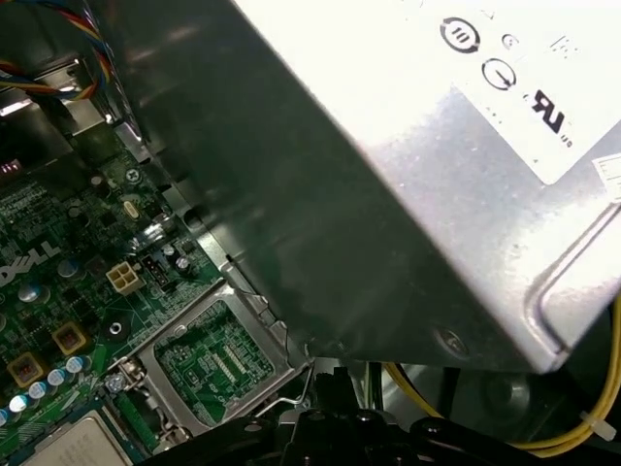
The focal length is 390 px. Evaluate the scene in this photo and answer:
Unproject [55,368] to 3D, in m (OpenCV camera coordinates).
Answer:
(-0.103, 0.053, 0.153)

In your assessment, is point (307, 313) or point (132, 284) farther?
point (132, 284)

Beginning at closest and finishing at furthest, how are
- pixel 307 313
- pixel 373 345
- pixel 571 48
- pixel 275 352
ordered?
pixel 571 48 < pixel 373 345 < pixel 307 313 < pixel 275 352

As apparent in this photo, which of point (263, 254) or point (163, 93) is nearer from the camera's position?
point (163, 93)

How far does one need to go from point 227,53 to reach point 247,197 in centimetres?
4.5

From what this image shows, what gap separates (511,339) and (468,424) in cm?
17.9

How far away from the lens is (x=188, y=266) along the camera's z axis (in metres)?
0.170

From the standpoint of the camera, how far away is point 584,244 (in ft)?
0.167

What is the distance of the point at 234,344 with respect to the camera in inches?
6.78

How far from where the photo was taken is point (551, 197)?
2.04 inches

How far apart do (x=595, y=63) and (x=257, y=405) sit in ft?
0.531

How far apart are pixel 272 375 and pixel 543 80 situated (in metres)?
0.152

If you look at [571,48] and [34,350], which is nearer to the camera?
[571,48]

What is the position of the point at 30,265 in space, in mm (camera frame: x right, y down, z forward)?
(-121, 12, 164)

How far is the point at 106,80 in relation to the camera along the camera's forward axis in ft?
0.448

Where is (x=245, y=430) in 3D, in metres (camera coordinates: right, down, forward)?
(-0.017, 0.049, 0.097)

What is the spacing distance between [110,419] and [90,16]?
0.145 metres

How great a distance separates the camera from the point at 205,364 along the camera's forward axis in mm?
167

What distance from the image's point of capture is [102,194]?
178 millimetres

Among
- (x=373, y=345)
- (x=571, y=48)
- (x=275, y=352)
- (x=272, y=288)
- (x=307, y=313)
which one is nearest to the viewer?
(x=571, y=48)

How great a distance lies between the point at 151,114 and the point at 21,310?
10.1cm

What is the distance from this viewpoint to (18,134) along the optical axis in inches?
5.71

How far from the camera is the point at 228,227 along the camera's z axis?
14.9cm
